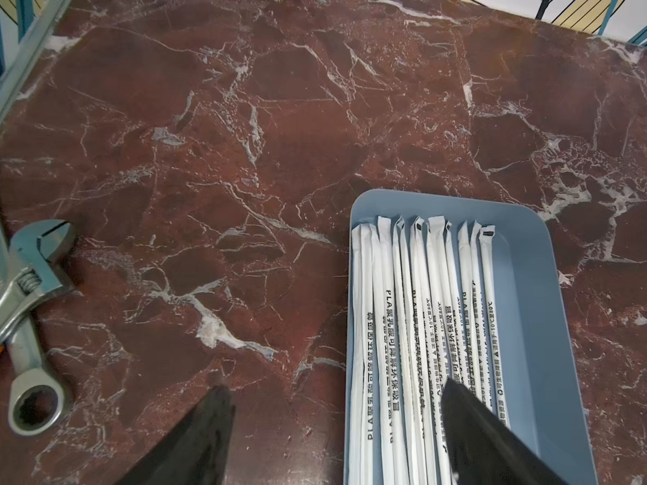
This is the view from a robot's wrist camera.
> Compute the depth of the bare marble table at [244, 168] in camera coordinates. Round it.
around 0.27 m
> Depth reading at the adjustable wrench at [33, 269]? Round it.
around 0.21 m
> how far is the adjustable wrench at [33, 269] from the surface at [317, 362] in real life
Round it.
around 0.22 m
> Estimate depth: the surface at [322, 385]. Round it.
around 0.22 m
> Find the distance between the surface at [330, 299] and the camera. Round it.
around 0.24 m
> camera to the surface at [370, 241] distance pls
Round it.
around 0.25 m
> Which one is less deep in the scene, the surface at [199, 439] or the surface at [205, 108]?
the surface at [199, 439]
